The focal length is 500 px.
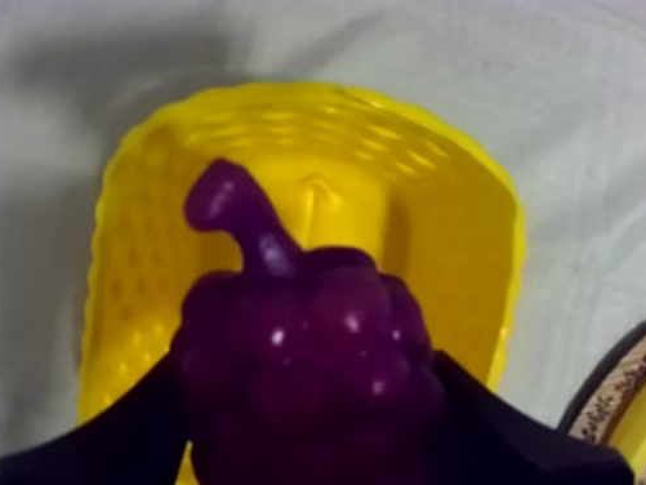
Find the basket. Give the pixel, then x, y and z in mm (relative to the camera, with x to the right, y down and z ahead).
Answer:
[155,232], at (-87, -5, 249)

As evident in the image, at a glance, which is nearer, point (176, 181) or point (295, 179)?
point (176, 181)

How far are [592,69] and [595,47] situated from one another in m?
0.020

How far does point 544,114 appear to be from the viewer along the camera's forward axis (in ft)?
1.046

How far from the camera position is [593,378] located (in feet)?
1.062

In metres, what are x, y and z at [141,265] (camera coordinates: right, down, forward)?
(-0.092, 0.011, 0.241)

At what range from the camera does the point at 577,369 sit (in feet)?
1.063

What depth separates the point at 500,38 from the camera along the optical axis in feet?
1.039

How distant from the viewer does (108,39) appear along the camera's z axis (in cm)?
32.0

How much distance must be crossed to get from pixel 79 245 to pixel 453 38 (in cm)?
30.1

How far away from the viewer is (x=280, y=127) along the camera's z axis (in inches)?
9.68

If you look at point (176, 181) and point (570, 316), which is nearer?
point (176, 181)

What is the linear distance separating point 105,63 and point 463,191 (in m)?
0.263

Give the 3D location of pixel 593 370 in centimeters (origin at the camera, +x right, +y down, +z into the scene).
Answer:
(20.3, 9.4, 32.4)

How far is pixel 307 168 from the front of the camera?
0.298 meters

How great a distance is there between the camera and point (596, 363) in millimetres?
323

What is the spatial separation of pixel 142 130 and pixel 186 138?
2.6cm
